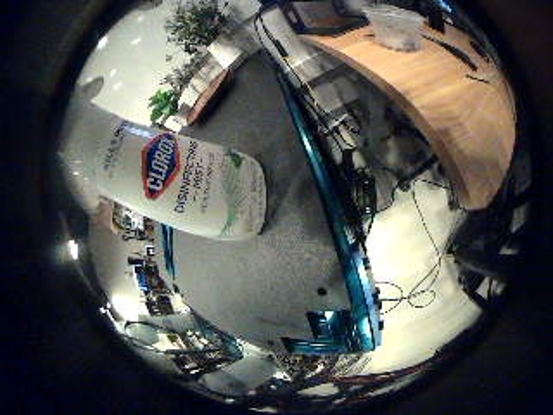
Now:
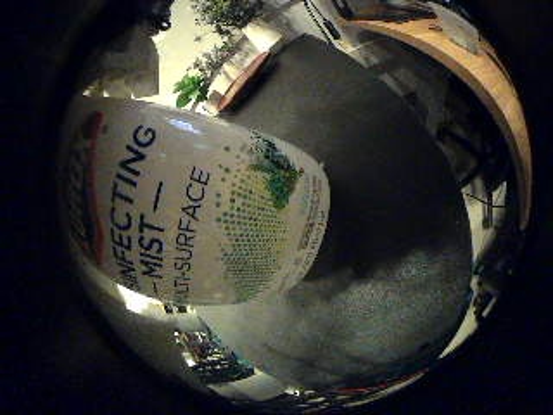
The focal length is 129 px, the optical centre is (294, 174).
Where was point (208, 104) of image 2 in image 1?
[179, 117]
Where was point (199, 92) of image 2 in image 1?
[171, 106]
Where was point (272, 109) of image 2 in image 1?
[228, 124]
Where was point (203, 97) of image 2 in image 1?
[174, 110]
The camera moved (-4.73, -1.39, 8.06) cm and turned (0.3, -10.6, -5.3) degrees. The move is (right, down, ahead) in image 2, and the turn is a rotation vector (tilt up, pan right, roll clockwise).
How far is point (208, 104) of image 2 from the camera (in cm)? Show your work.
Match in image 1: (179, 117)
Lens distortion: too large to triangulate
Depth: about 40.7 cm
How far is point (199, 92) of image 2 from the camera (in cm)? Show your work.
Match in image 1: (171, 106)
Lens distortion: too large to triangulate
Depth: about 34.2 cm
